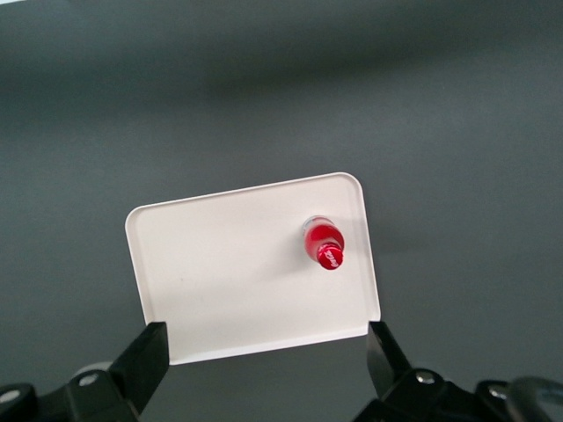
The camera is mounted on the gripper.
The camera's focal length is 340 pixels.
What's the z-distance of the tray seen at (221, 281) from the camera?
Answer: 0.554 m
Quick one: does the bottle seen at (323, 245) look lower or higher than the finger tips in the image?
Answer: higher
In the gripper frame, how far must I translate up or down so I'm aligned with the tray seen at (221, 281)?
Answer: 0.112 m down
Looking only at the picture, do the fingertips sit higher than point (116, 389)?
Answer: yes
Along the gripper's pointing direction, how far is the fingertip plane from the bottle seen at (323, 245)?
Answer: 0.220 m
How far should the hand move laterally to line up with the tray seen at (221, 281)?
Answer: 0.097 m to the left
